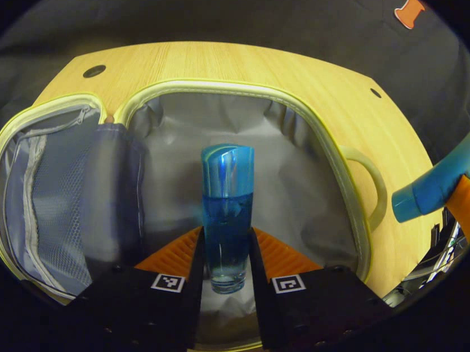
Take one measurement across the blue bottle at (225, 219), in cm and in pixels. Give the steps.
Physical size: about 3.5 cm
Endpoints: (202, 219), (251, 219)
Apparent size = 251 - 202 = 49 px
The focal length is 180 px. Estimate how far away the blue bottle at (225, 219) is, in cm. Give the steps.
Depth = focal length * physical size / apparent size = 180 * 3.5 / 49 = 12.9 cm
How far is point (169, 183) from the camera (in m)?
0.212
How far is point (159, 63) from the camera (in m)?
0.371
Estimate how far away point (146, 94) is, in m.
0.201
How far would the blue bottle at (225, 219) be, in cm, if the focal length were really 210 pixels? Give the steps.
Depth = focal length * physical size / apparent size = 210 * 3.5 / 49 = 15.0 cm
